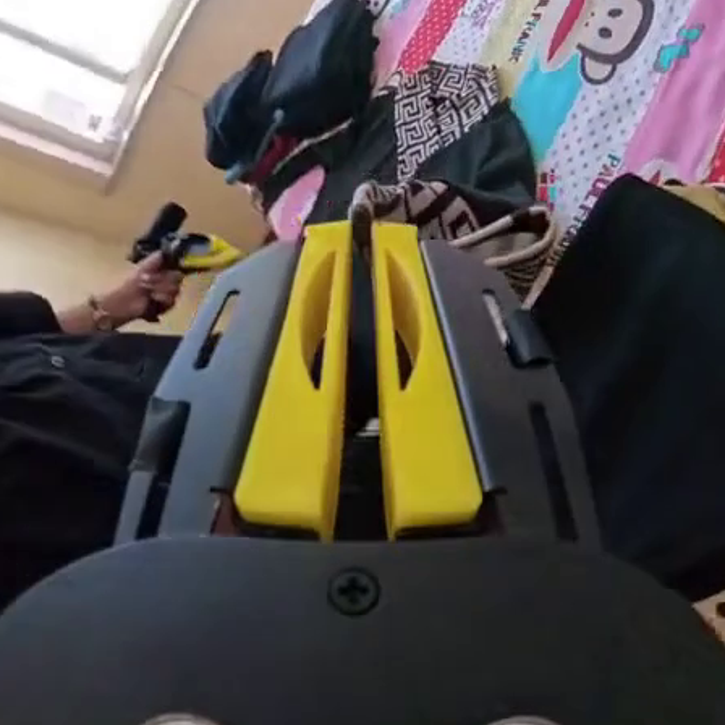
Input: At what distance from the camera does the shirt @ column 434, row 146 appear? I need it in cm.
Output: 73.7 cm.
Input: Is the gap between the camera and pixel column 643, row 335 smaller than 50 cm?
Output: Yes
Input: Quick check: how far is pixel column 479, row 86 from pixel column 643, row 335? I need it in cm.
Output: I get 56.9 cm.
